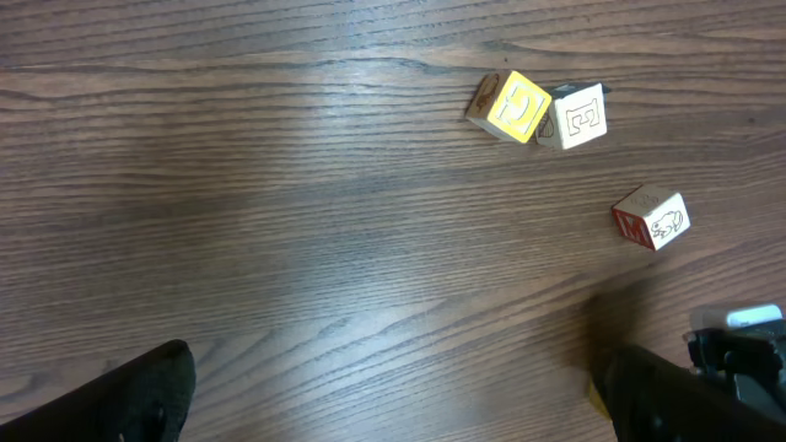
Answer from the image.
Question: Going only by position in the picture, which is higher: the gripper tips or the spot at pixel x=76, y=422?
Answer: the gripper tips

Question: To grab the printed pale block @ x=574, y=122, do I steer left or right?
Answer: right

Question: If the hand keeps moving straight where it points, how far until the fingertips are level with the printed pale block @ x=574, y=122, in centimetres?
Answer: 16

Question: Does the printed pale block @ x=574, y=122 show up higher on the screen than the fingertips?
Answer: yes

